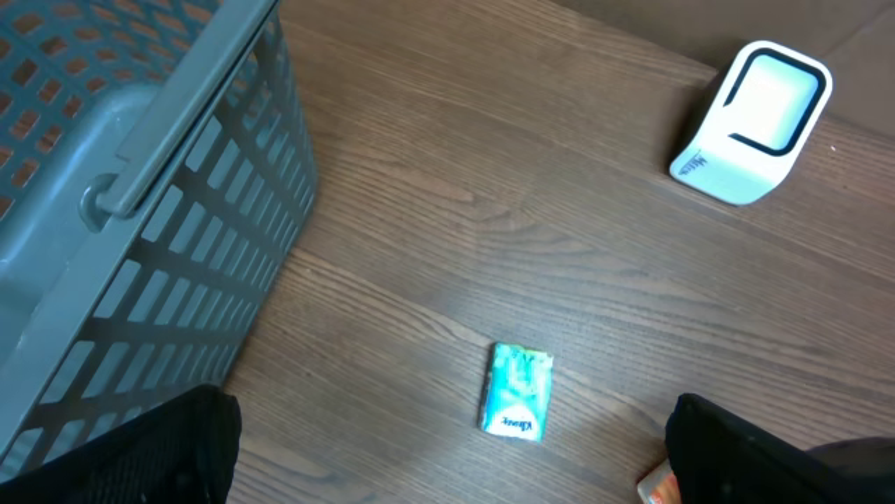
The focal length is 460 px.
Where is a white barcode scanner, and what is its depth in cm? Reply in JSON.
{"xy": [734, 161], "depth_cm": 41.1}
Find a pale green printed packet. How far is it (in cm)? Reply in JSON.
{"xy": [520, 377], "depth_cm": 38.7}
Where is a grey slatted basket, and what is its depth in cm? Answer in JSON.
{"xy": [160, 174], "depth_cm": 16.2}
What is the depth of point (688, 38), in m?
0.491
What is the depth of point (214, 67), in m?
0.165
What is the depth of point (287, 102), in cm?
27.0
